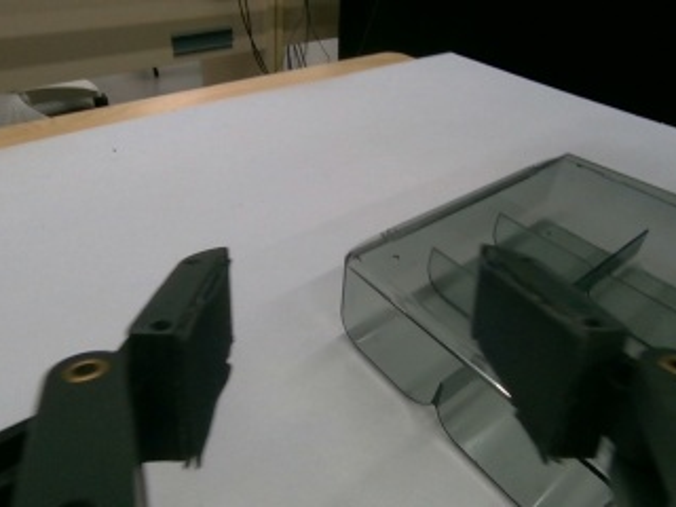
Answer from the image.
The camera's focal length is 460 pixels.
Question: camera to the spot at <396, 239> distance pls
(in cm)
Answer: Maybe 21.6 cm.

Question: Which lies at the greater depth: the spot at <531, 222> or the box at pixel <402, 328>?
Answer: Looks like the spot at <531, 222>.

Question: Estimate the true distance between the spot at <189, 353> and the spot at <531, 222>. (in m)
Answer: Around 0.290 m, point to point.

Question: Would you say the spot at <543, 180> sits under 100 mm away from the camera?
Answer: no

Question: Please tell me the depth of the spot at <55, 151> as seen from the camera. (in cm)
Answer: It's about 34.5 cm away.

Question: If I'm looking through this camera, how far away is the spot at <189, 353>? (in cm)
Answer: Depth: 7.0 cm.

